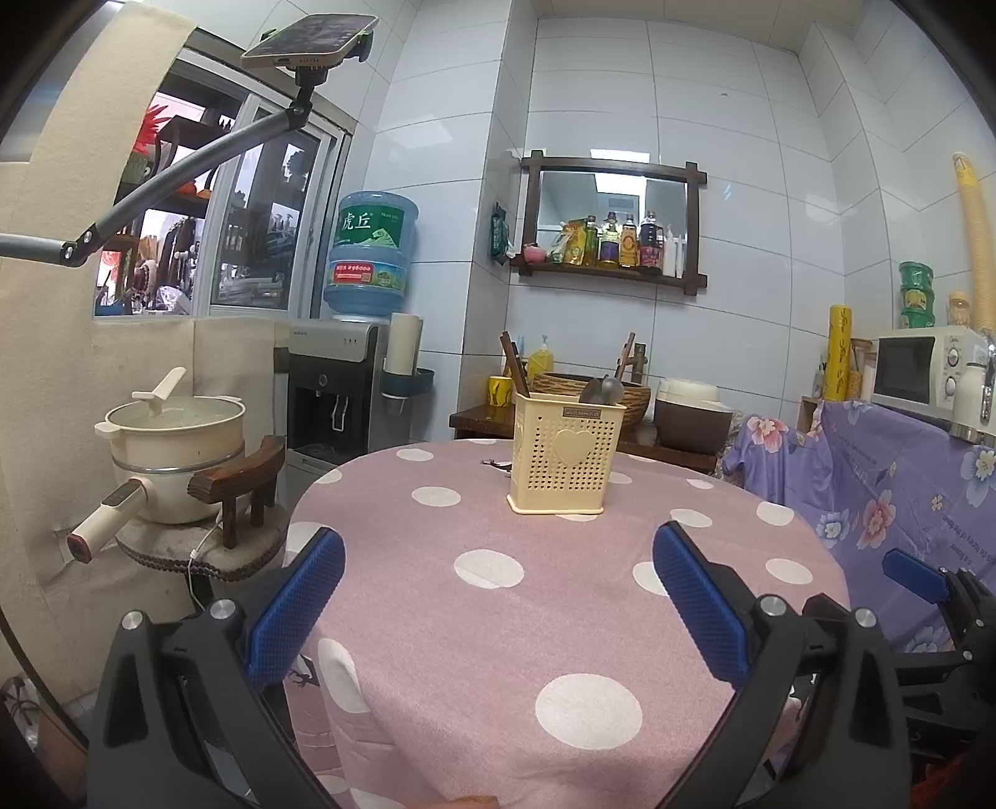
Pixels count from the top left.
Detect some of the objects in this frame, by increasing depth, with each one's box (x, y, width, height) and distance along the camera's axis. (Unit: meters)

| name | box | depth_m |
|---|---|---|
| beige plastic utensil holder | [507, 393, 119, 121] | 0.486 |
| blue water jug | [323, 191, 95, 127] | 0.973 |
| paper towel roll | [384, 313, 39, 63] | 0.985 |
| black water dispenser | [286, 320, 127, 188] | 1.023 |
| wicker basket | [531, 373, 120, 55] | 1.069 |
| condiment bottle | [639, 211, 21, 63] | 1.204 |
| condiment bottle | [619, 214, 20, 54] | 1.263 |
| condiment bottle | [598, 211, 22, 57] | 1.278 |
| condiment bottle | [583, 215, 16, 52] | 1.295 |
| wood framed mirror | [512, 150, 196, 146] | 1.376 |

